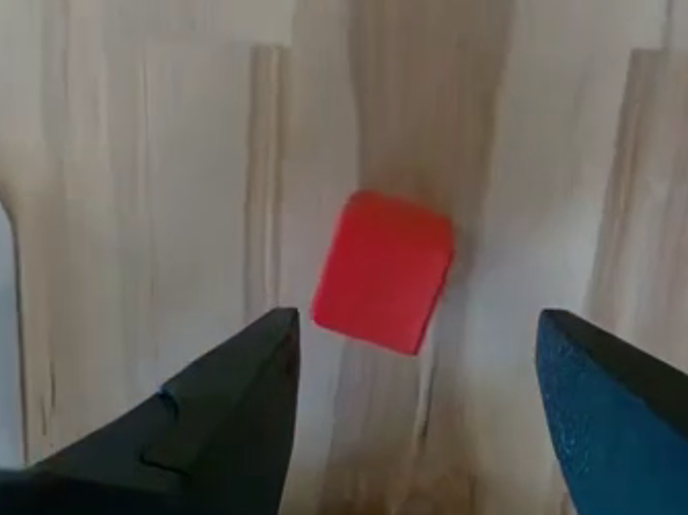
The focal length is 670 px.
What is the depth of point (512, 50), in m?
0.175
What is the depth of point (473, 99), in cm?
18.0
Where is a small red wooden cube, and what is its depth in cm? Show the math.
Position in the image: (380, 271)
Edges: (329, 252), (440, 289)
Span in the image = sqrt((440 - 329)^2 + (289 - 252)^2) = 117 px
Actual span ≈ 2.9 cm
Depth = focal length * actual span / span in the image = 670 * 2.9 / 117 = 16.6 cm
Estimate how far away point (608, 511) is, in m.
0.082
